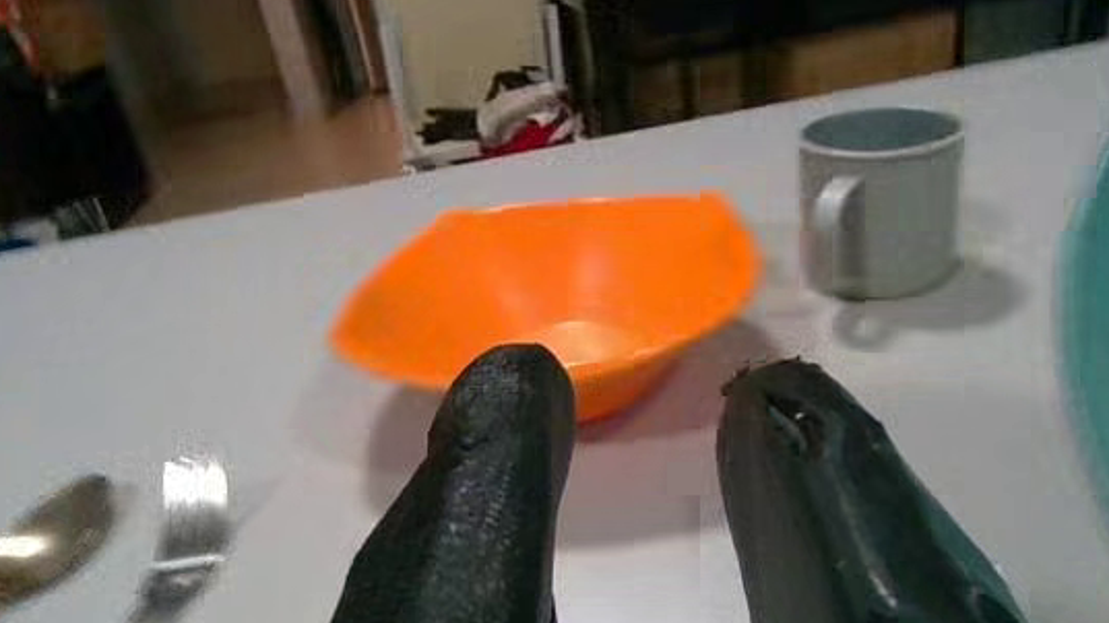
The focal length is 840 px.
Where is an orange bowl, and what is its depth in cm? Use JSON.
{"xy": [552, 285], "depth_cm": 42.1}
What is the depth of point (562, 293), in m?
0.42
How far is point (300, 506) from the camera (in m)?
0.34
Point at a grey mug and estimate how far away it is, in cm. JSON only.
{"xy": [878, 201], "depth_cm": 38.1}
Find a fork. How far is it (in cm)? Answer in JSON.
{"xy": [149, 603], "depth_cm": 29.5}
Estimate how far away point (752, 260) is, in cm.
34.6
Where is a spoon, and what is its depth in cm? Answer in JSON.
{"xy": [23, 555], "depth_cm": 31.4}
